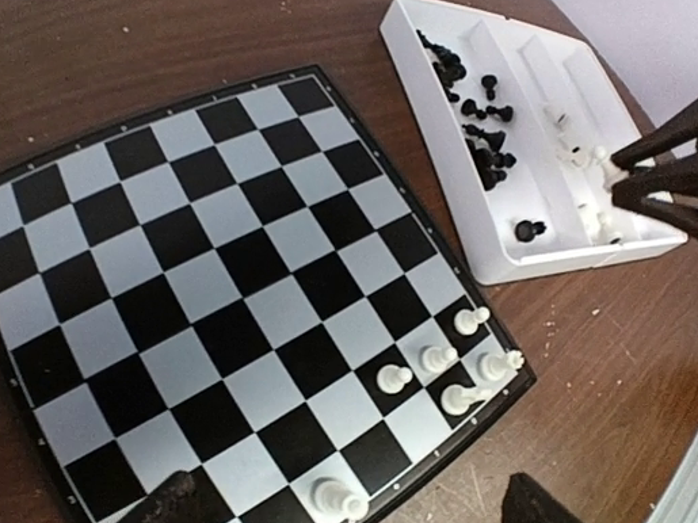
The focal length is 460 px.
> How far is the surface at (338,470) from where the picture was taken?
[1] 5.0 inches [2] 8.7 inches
[2]
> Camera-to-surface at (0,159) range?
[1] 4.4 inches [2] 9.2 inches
[2]
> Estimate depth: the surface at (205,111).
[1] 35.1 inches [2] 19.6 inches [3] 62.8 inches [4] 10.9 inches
[4]
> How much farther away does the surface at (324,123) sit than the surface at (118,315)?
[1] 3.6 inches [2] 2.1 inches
[1]
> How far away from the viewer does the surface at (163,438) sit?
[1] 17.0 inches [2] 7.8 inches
[2]
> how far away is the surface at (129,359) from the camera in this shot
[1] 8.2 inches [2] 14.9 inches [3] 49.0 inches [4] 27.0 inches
[1]
